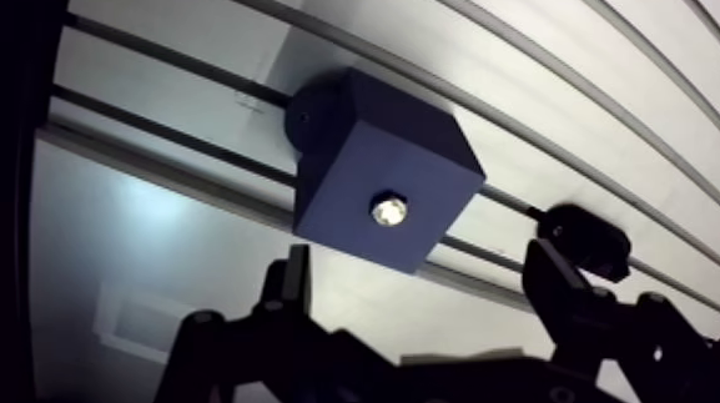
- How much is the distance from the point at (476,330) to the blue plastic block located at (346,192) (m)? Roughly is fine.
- I get 0.23 metres.
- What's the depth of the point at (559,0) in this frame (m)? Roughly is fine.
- Depth: 0.25 metres.
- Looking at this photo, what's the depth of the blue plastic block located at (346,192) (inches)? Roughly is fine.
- 9 inches from the camera.
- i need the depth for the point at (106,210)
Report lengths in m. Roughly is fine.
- Depth: 0.30 metres.
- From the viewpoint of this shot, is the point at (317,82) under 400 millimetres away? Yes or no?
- yes
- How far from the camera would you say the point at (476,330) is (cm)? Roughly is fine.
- That's 41 centimetres.
